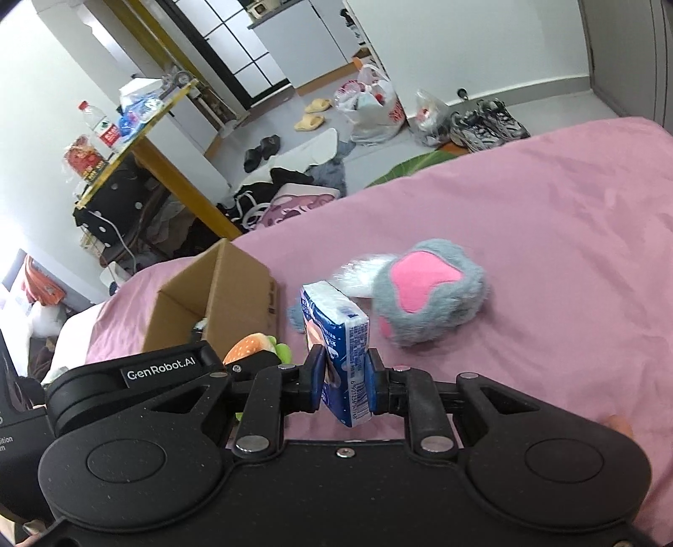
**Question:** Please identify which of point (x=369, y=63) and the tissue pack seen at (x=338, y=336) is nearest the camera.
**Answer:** The tissue pack seen at (x=338, y=336).

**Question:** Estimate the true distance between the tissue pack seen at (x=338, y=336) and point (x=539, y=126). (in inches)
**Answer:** 48.3 inches.

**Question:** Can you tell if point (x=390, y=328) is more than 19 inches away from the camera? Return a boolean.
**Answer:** False

